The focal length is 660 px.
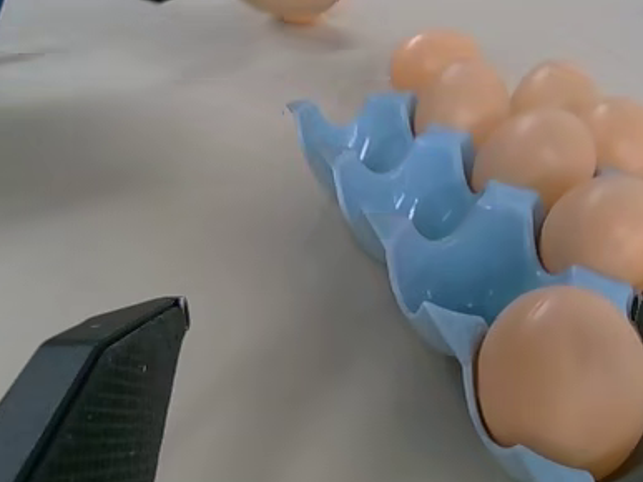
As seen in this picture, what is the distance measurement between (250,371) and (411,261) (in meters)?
0.058

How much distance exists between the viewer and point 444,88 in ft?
0.904

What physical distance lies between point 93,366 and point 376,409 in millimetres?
126

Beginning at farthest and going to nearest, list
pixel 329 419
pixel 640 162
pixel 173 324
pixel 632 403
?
pixel 640 162, pixel 329 419, pixel 632 403, pixel 173 324

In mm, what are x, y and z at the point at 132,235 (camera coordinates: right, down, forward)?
(-69, -2, 248)

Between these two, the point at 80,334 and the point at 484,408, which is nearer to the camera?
the point at 80,334

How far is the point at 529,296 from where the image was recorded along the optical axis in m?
0.163

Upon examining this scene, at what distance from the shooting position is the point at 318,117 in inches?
10.64

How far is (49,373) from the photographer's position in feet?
0.239

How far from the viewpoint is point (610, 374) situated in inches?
5.82

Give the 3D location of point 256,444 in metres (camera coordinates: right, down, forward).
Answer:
(-0.017, 0.054, 0.176)

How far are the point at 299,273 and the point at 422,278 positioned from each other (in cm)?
5.1

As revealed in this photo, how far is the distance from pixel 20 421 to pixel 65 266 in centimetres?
17.4

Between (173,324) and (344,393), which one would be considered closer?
(173,324)

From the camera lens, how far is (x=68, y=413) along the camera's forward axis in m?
0.067

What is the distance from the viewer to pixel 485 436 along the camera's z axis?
0.521ft

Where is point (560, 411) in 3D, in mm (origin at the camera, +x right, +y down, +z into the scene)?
(56, 39, 146)

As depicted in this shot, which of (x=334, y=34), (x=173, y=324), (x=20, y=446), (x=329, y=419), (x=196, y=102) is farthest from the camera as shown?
(x=334, y=34)

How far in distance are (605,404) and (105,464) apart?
0.116 m

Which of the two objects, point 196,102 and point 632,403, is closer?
point 632,403

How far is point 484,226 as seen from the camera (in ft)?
0.695

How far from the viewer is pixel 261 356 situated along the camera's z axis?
0.202 metres

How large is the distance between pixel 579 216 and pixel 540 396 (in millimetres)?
73
